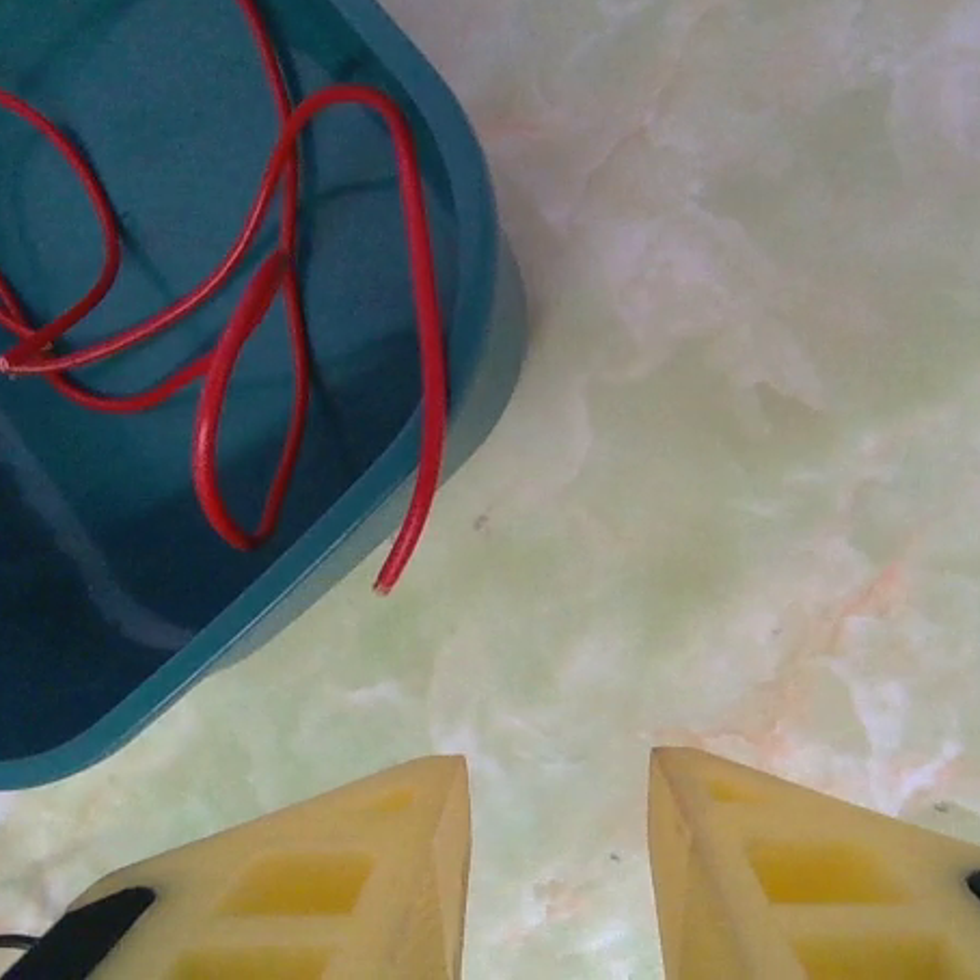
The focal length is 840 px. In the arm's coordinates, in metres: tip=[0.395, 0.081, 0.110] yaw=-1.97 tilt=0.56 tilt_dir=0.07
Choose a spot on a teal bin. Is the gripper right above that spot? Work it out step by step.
Teal bin: at (46, 590)
Going straight down, the gripper lands at: (678, 652)
Gap right in the picture ≈ -0.154 m
Gap up in the picture ≈ 0.015 m
Picture right, in the arm's axes = (cos(yaw), sin(yaw)) = (cos(-1.97), sin(-1.97)) = (-0.389, -0.921)
Picture up, in the arm's axes = (-sin(yaw), cos(yaw)) = (0.921, -0.389)
Move = gap right * picture right + gap up * picture up = -0.154 * (-0.389, -0.921) + 0.015 * (0.921, -0.389) = (0.074, 0.136) m
Target = tip + move = (0.395, 0.081) + (0.074, 0.136) = (0.469, 0.217) m
Length of the move = sqrt(0.074^2 + 0.136^2) = 0.155 m
Lined up (within 0.02 m)? 0.155 >= 0.02, so no
